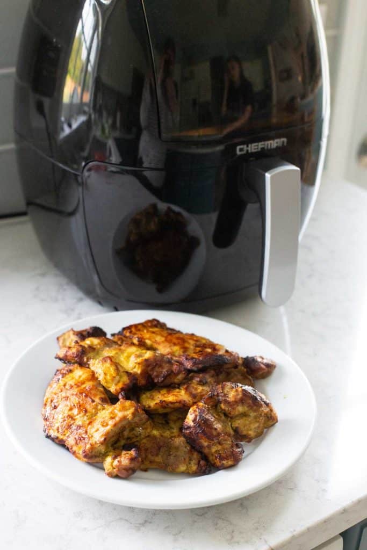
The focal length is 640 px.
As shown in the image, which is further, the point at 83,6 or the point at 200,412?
the point at 83,6

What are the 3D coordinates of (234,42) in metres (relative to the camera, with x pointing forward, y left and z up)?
(0.59, -0.05, 0.22)

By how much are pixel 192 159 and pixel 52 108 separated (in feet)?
0.52

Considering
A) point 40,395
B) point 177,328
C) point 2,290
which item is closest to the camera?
point 40,395

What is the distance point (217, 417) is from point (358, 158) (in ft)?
3.43

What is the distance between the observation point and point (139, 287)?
0.69m

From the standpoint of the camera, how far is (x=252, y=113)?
0.62 metres

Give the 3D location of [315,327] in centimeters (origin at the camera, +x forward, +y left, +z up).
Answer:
(74, -15, -6)

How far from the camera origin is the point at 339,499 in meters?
0.51

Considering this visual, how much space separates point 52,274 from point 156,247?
22cm

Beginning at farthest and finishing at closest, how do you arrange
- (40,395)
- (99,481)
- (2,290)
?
(2,290) → (40,395) → (99,481)

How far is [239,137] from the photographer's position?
625mm

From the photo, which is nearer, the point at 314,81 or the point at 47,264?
the point at 314,81

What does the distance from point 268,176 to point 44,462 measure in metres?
0.33

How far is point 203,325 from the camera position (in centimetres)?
67

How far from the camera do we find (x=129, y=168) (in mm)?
620

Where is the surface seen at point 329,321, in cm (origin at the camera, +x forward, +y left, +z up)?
(76, -17, -5)

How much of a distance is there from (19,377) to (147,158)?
0.24 meters

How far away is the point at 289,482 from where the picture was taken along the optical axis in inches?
20.7

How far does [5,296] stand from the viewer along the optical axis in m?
0.78

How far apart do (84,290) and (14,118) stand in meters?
0.22

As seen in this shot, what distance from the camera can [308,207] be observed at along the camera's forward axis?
2.52 ft
